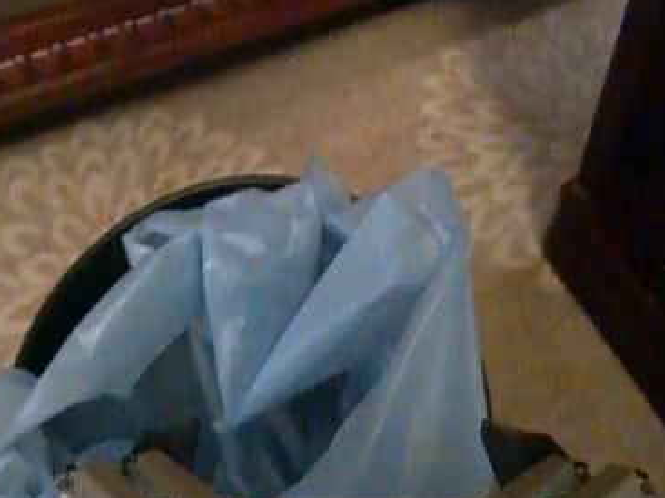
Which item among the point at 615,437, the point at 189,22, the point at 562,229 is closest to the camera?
the point at 615,437

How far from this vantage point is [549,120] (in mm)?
787

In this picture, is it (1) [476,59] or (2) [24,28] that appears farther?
(1) [476,59]

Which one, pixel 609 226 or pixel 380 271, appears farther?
pixel 609 226

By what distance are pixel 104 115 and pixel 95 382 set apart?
61.3cm

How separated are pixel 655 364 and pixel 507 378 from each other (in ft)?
0.416

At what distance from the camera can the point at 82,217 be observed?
69.3cm

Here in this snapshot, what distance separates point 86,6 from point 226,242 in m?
0.491

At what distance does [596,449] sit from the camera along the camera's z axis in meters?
0.531

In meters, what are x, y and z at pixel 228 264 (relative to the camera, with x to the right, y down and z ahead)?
(-0.047, 0.005, 0.260)

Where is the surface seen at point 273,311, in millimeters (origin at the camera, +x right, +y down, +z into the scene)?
(-27, 21, 263)

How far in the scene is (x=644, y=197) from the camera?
58.7 cm

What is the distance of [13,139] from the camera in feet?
2.499

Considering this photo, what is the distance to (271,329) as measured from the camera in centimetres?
26.4

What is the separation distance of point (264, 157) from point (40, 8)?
0.284 metres

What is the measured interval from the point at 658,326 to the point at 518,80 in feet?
1.242

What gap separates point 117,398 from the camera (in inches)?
10.48

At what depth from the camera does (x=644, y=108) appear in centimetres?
53.5

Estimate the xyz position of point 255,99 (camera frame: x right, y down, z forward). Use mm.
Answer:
(-108, -156, 812)

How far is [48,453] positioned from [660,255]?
0.528 metres

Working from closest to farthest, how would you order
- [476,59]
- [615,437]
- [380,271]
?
[380,271] → [615,437] → [476,59]

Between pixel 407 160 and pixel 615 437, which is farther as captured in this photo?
pixel 407 160

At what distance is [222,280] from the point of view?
0.259m
